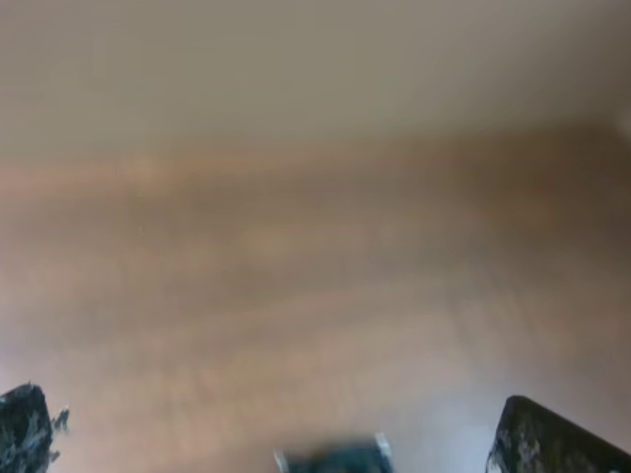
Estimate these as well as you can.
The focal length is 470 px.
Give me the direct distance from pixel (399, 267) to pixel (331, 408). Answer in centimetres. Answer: roughly 21.0 centimeters
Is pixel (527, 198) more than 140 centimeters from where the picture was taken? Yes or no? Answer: No.
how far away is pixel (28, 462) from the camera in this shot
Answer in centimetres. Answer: 8.3 centimeters, roughly.
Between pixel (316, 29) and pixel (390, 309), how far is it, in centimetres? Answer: About 34.1 centimeters.
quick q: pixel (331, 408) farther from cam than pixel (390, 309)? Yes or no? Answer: No.
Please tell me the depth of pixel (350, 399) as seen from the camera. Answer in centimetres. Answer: 51.0 centimeters, roughly.
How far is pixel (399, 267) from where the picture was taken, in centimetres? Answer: The depth is 62.3 centimeters.
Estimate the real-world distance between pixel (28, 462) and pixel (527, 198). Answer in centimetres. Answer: The distance is about 79.5 centimeters.
